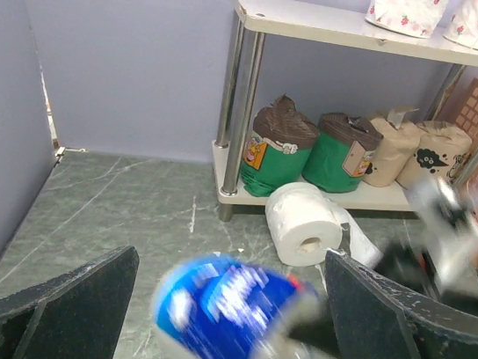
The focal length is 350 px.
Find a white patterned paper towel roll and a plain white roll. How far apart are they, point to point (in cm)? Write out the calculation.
White patterned paper towel roll: pixel (415, 18), depth ≈ 50.4 cm
Plain white roll: pixel (303, 226), depth ≈ 53.4 cm
Gap across the image ≈ 34.9 cm
Depth gap = 53.4 - 50.4 = 3.0 cm
Straight-line distance = √(gap across the image² + depth gap²) = √(34.9² + 3.0²) = 35.0 cm
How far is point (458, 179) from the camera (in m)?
0.68
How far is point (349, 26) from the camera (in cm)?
48.6
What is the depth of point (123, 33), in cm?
62.2
